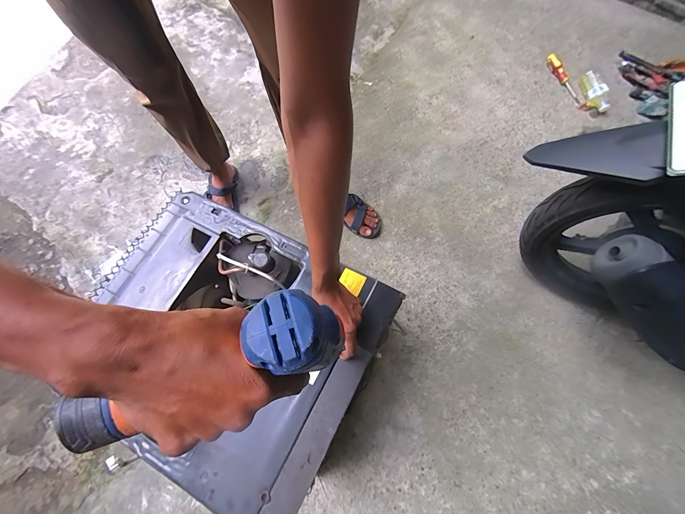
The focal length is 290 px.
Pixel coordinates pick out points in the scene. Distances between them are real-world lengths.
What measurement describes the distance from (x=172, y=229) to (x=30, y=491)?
2.833ft

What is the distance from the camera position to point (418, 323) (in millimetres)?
865

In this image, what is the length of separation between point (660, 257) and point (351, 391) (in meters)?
0.569

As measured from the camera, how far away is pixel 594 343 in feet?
2.835

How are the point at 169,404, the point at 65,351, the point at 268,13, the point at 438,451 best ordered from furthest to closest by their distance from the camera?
the point at 438,451, the point at 268,13, the point at 169,404, the point at 65,351

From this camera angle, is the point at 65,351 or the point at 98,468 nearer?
the point at 65,351

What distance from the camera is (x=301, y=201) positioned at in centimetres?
37.3

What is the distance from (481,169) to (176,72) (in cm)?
92.8

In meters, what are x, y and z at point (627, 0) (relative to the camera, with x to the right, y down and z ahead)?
(1.235, -1.114, 1.269)

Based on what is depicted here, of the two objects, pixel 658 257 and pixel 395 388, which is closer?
pixel 658 257

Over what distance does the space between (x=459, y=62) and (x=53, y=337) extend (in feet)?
4.695

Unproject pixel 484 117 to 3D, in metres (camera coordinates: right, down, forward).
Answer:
(0.518, -0.508, 1.066)

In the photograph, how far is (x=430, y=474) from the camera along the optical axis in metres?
0.766

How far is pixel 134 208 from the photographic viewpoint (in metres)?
1.001

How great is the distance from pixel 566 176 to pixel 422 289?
2.083 feet

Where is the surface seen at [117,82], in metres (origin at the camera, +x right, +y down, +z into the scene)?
(-0.857, -0.662, 1.112)

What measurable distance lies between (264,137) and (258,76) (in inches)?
11.10

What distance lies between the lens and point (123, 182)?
1018 mm

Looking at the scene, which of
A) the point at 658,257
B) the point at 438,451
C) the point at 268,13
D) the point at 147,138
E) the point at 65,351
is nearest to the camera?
the point at 65,351

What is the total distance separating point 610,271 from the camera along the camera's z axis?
21.60 inches

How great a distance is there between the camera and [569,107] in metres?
1.076

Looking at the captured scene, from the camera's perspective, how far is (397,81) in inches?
45.53

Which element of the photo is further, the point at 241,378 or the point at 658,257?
the point at 658,257
